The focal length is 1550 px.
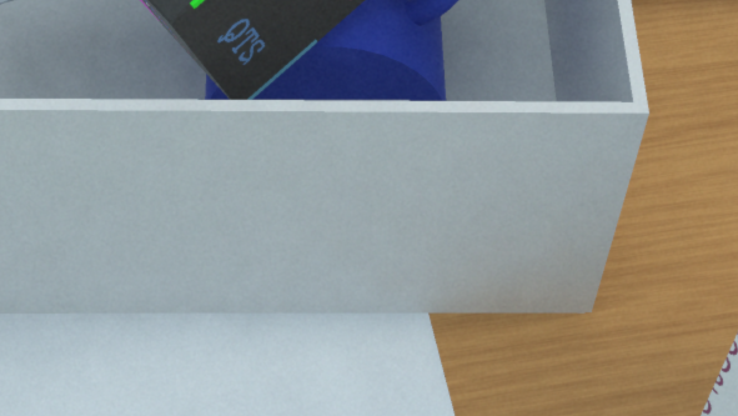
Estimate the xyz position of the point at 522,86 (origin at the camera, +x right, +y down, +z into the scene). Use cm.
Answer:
(6.4, -5.1, 64.5)

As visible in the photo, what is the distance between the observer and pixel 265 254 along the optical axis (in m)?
0.55

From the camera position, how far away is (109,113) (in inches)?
18.97

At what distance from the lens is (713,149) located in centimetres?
63.3

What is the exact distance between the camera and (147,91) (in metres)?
0.64

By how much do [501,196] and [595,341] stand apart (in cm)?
8.7

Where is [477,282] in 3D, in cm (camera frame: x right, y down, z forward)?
(4.0, 2.7, 56.7)

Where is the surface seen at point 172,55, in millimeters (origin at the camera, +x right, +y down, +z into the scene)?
(-82, -64, 648)

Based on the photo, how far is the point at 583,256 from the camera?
1.817ft

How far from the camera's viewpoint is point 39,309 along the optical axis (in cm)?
57.5

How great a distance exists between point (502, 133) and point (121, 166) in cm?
12.4

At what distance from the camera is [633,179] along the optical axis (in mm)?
623

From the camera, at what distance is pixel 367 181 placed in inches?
20.24

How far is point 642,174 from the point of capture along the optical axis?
0.62 meters

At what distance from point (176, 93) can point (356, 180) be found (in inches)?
5.86
